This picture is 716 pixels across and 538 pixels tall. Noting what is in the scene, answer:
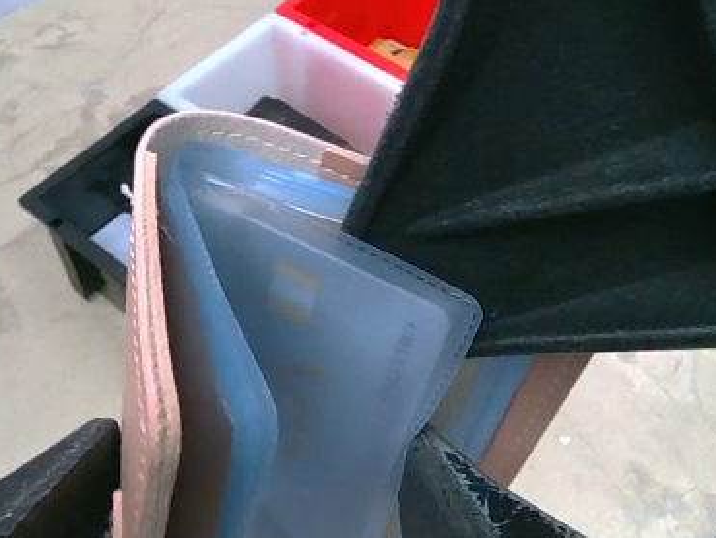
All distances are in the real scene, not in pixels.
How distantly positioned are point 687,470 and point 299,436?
0.398 meters

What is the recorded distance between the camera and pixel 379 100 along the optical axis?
545mm

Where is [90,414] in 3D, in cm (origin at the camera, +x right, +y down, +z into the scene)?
(-16.8, 9.1, 45.8)

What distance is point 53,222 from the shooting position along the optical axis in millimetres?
446

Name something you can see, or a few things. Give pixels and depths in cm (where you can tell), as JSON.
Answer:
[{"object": "card holder", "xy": [142, 424]}, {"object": "pale card", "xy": [297, 303], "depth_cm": 12.8}, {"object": "white bin", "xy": [276, 61], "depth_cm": 58.4}]

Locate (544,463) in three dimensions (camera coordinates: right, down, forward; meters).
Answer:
(0.112, 0.118, 0.461)

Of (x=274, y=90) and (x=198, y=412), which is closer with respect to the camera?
(x=198, y=412)

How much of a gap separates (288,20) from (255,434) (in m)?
0.514

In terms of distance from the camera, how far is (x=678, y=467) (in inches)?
18.31

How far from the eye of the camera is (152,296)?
0.337 ft

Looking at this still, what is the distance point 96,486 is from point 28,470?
19mm

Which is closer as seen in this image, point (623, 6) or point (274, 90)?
point (623, 6)

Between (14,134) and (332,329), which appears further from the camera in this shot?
(14,134)

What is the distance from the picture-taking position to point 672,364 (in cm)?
50.7

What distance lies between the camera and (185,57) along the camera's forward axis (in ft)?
2.157

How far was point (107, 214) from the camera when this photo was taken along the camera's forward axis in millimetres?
523

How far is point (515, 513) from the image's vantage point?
0.098 metres

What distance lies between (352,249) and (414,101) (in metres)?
0.029
